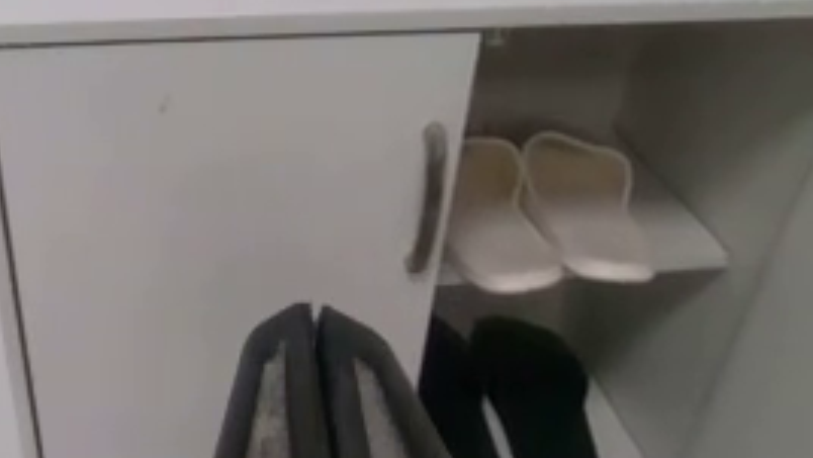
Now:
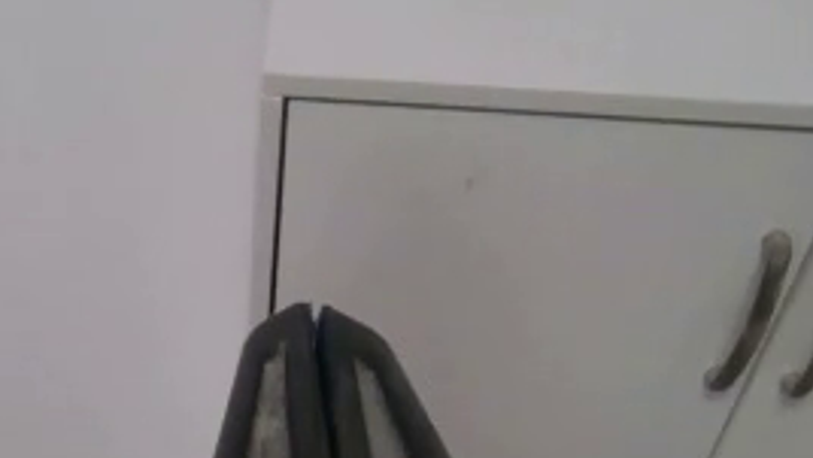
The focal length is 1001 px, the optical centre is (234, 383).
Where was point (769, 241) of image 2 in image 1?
[427, 133]
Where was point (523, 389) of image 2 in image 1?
[251, 297]
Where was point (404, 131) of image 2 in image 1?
[89, 67]
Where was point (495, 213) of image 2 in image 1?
[188, 135]
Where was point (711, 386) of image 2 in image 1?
[411, 270]
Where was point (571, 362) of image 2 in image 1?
[288, 266]
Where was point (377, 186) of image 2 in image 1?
[76, 121]
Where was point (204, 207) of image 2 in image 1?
out of view
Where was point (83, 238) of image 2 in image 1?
out of view
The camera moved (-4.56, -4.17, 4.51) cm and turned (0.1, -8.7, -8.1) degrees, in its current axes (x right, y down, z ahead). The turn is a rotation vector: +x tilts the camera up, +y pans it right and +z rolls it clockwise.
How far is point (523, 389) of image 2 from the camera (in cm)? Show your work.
In image 1: (251, 297)
Lens distortion: small
With the camera's turn undone = (251, 297) rotated by (-0.1, 8.7, 8.1) degrees = (416, 312)
Disparity in x = 416 − 523 = -107 px
Pixels from centre = 416 − 234 = 182 px
Depth = (focal length × move right − pixels from centre × move ahead) / disparity = (1001 × (-4.56) − 182 × 4.51) / (-107) = (-4564.56 − 820.82) / (-107) = -5385.38 / (-107) = 50.3 cm
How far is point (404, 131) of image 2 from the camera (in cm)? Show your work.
In image 1: (89, 67)
Lens distortion: small
With the camera's turn undone = (89, 67) rotated by (-0.1, 8.7, 8.1) degrees = (287, 65)
Disparity in x = 287 − 404 = -117 px
Pixels from centre = 287 − 234 = 53 px
Depth = (focal length × move right − pixels from centre × move ahead) / disparity = (1001 × (-4.56) − 53 × 4.51) / (-117) = (-4564.56 − 239.03) / (-117) = -4803.59 / (-117) = 41.1 cm
